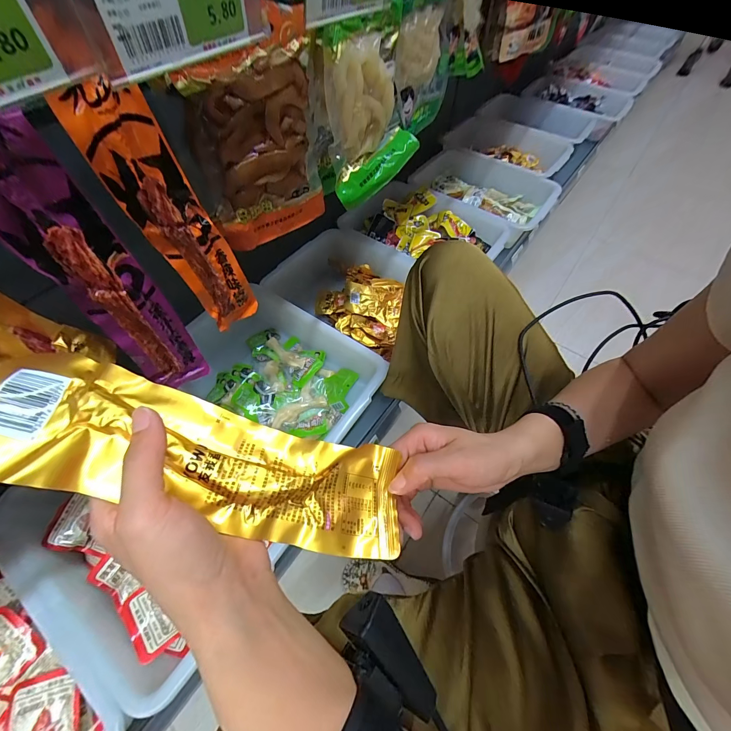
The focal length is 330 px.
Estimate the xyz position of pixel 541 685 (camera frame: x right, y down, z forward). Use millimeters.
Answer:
(151, 274, 279)

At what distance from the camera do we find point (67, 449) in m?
0.174

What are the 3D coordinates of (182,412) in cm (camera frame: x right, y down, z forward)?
(-11.6, 3.0, 20.6)

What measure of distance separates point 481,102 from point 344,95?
1067mm

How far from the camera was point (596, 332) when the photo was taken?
937 mm

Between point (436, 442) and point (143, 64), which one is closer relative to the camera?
point (143, 64)

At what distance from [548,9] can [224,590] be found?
0.950 m

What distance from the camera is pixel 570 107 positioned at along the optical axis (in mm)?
1219

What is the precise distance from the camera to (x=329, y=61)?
1.161 ft

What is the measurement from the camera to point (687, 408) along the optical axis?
0.763ft

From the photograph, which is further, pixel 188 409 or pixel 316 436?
pixel 316 436

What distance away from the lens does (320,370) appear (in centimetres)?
67.5

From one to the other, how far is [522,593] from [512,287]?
36.7 cm

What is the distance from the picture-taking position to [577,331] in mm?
953

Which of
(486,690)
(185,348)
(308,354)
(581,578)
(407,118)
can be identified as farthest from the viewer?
(308,354)

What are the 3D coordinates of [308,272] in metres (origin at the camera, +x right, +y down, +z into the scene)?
(-0.147, -0.239, 0.836)

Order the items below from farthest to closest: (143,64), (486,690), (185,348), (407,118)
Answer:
1. (407,118)
2. (185,348)
3. (486,690)
4. (143,64)

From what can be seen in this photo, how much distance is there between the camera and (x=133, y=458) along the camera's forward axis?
0.165 meters

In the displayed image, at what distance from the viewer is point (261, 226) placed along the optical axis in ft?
1.511

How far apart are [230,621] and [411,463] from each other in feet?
0.462

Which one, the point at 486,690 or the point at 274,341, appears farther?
the point at 274,341

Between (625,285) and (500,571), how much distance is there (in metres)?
1.167

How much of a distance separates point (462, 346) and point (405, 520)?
0.270m
